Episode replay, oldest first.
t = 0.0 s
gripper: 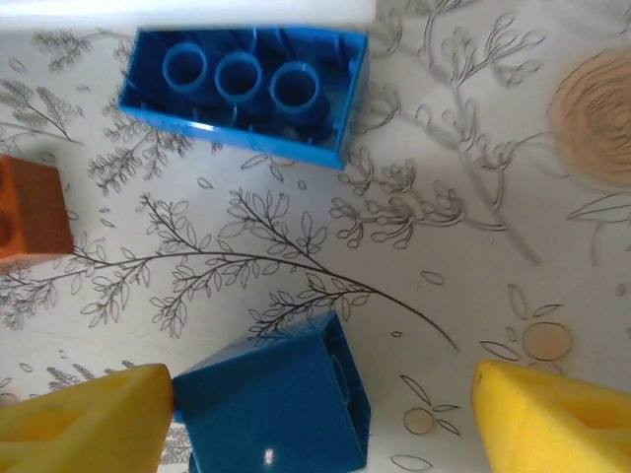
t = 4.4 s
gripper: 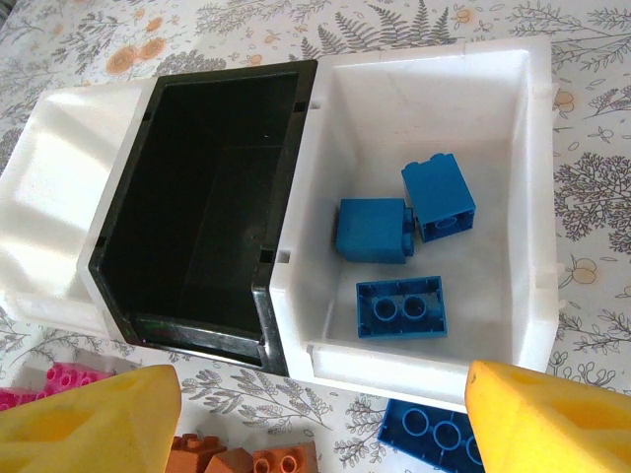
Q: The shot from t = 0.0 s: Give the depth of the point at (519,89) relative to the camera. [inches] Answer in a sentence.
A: The camera sees the point at (519,89) at a depth of 4.3 inches.
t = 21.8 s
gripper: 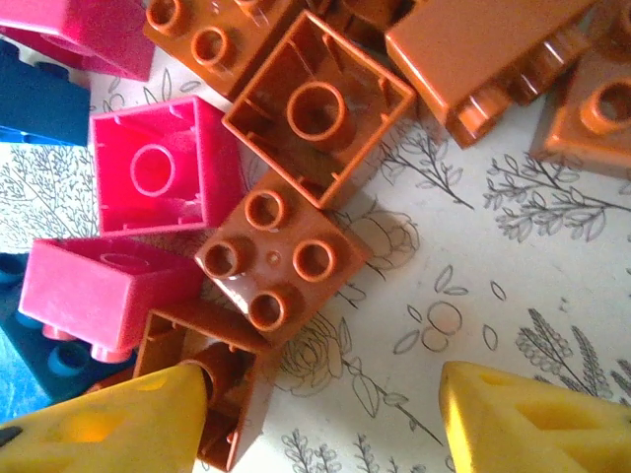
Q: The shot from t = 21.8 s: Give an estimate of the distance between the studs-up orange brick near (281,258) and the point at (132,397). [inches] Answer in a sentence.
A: The distance from the studs-up orange brick near (281,258) to the point at (132,397) is 1.6 inches.
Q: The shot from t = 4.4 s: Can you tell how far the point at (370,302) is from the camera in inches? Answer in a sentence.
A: The distance from the camera to the point at (370,302) is 8.9 inches.
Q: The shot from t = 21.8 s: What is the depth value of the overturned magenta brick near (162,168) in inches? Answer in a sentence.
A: The z-distance from the camera to the overturned magenta brick near (162,168) is 4.0 inches.
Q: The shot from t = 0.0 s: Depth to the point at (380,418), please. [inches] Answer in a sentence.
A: From the lens, the point at (380,418) is about 4.4 inches away.
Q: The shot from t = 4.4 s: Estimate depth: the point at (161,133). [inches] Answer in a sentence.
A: Seen from the camera, the point at (161,133) lies at a depth of 10.3 inches.
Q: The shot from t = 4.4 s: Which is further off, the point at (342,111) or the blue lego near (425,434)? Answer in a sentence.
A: From the camera's viewpoint, the farther of the point at (342,111) and the blue lego near (425,434) is the point at (342,111).
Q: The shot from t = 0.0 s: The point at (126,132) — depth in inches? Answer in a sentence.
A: In camera coordinates, the point at (126,132) has a depth of 5.1 inches.
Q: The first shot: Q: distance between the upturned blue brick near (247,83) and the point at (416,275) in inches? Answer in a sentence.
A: The estimated distance from the point at (416,275) to the upturned blue brick near (247,83) is 2.9 inches.
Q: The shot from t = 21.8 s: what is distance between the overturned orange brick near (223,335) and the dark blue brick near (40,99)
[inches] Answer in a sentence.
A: The vector from the overturned orange brick near (223,335) to the dark blue brick near (40,99) has a length of 3.5 inches.
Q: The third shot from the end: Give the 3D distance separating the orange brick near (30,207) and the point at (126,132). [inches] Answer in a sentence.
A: The estimated distance from the point at (126,132) to the orange brick near (30,207) is 1.5 inches.
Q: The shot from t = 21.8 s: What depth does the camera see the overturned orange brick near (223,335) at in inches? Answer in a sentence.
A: In camera coordinates, the overturned orange brick near (223,335) has a depth of 3.6 inches.
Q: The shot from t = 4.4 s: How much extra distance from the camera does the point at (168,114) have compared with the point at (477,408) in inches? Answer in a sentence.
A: Measured from the camera, the point at (168,114) sits behind the point at (477,408) by 7.0 inches.
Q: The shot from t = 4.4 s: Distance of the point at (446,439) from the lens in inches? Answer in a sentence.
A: Looking through the camera, the point at (446,439) is about 7.5 inches away.
